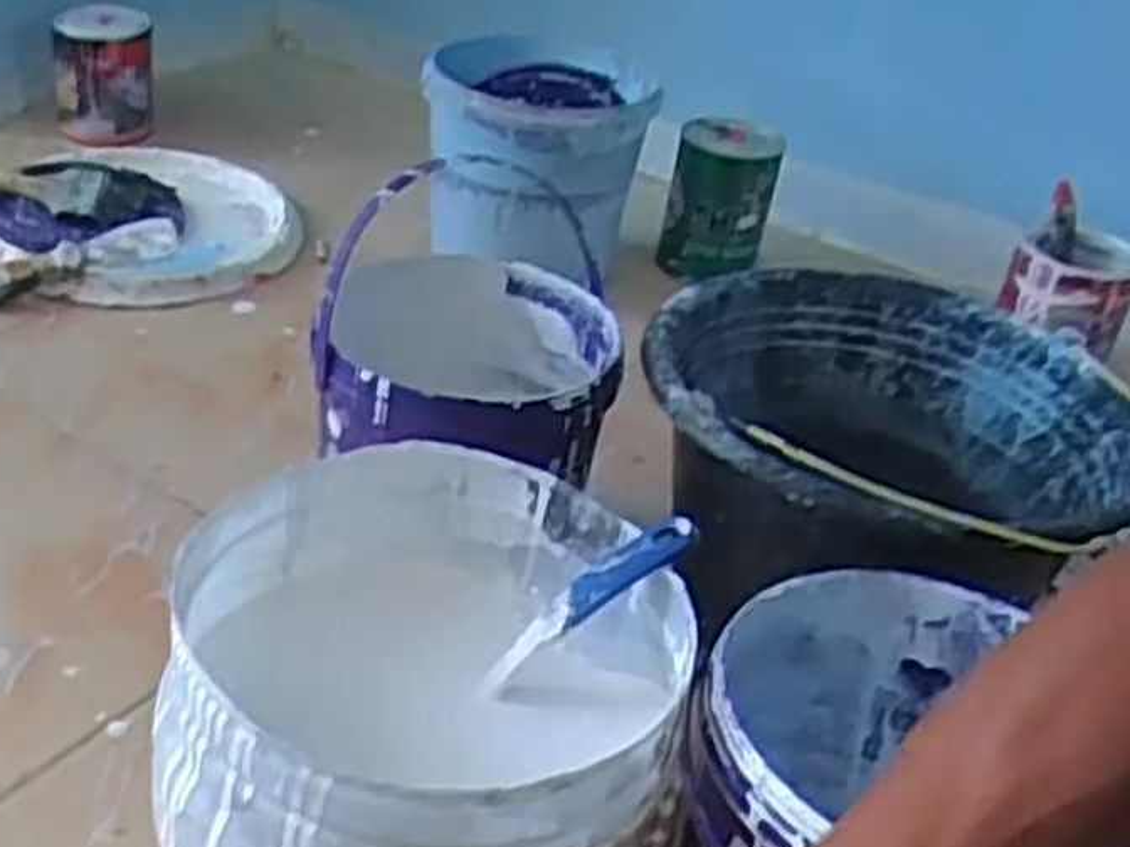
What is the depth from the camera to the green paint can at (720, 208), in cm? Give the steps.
Edge pixels: (732, 118), (699, 279)
Real size parallel to the image plane ≈ 16.8 cm
Apparent size = sqrt((732 - 699)^2 + (279 - 118)^2) = 164 px
Focal length ≈ 1300 px
Distance from the camera = focal length * real size / apparent size = 1300 * 16.8 / 164 = 133.2 cm
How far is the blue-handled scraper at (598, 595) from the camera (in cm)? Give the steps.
Edge pixels: (477, 691), (694, 525)
Real size parallel to the image plane ≈ 13.2 cm
Apparent size = sqrt((694 - 477)^2 + (691 - 525)^2) = 273 px
Distance from the camera = focal length * real size / apparent size = 1300 * 13.2 / 273 = 62.9 cm
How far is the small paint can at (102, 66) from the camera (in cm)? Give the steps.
Edge pixels: (101, 3), (101, 146)
Real size parallel to the image plane ≈ 15.7 cm
Apparent size = 146 - 3 = 143 px
Distance from the camera = focal length * real size / apparent size = 1300 * 15.7 / 143 = 142.7 cm
